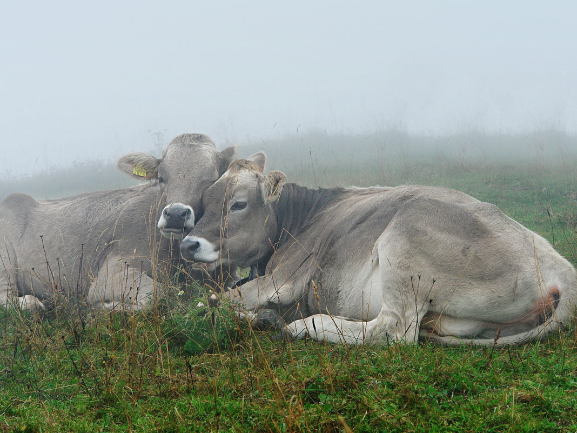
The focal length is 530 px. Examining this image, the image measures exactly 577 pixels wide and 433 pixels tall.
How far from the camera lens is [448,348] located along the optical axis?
13.9 ft

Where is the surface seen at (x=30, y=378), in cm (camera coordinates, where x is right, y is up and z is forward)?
(-192, -120, 387)

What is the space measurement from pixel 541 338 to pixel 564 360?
0.78m

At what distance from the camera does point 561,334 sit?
4284mm

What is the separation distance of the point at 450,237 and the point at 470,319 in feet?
2.40

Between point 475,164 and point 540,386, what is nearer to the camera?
point 540,386

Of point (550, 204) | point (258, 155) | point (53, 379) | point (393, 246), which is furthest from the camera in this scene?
point (550, 204)

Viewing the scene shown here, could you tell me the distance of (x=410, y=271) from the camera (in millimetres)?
4554

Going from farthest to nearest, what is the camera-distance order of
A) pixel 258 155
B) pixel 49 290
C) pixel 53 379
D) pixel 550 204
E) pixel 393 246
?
pixel 550 204 > pixel 258 155 > pixel 49 290 > pixel 393 246 > pixel 53 379

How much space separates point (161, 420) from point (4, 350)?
2.45 metres

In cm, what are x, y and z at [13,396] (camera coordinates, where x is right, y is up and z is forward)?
(-187, -122, 354)

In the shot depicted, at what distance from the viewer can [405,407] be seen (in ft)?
9.63

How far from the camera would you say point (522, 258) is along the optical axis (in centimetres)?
450

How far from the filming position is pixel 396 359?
140 inches

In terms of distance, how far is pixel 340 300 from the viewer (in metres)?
5.22

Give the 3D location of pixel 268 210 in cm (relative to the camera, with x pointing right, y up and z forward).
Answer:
(-25, 7, 649)

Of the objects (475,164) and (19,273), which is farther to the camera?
(475,164)

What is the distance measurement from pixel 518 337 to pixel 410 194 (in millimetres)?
1725

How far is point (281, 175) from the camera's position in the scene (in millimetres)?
6281

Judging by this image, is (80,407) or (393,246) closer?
(80,407)

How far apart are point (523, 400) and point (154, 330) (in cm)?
281

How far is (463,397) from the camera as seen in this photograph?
3.06m

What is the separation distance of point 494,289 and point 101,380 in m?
3.14
